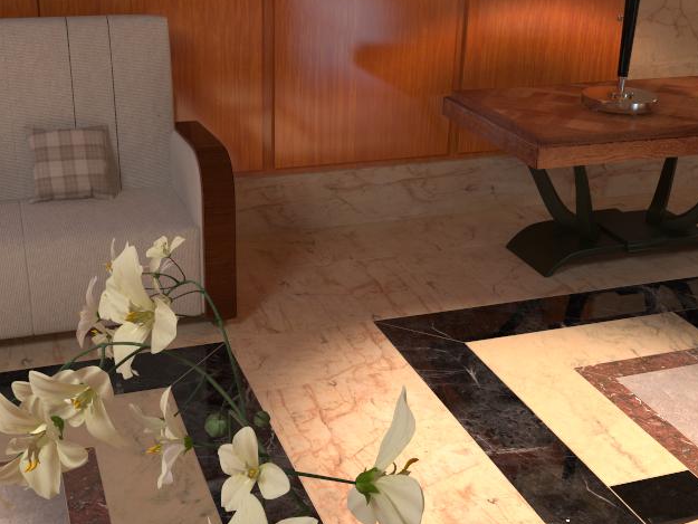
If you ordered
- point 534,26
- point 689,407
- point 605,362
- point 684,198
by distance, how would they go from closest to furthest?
point 689,407
point 605,362
point 534,26
point 684,198

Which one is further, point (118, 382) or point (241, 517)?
point (118, 382)

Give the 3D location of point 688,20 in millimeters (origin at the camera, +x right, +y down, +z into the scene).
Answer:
(1487, -1058, 4356)

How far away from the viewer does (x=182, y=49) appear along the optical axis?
3.58 metres

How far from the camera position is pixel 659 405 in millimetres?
2898

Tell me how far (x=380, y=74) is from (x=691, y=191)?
1.73 meters

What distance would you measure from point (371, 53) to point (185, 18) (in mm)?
745

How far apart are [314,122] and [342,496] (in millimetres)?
1817

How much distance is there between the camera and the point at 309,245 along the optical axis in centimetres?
393

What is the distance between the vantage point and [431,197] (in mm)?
4242

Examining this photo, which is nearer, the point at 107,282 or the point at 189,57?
the point at 107,282

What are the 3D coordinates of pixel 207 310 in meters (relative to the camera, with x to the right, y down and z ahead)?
(-0.46, 0.15, 3.18)

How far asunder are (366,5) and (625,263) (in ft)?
4.62

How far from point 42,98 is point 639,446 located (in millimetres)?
2101

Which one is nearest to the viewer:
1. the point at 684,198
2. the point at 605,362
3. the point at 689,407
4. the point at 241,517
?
the point at 241,517

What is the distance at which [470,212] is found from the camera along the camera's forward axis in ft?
14.2

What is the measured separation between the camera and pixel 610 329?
3336 mm

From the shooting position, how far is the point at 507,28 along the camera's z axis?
4.01 meters

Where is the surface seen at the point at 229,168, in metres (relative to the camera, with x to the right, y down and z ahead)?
(-0.37, -0.29, 3.05)

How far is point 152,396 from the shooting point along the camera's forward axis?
9.33ft

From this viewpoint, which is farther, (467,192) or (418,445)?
(467,192)

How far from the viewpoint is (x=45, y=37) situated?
3.14m

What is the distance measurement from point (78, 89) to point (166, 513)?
1.50 meters
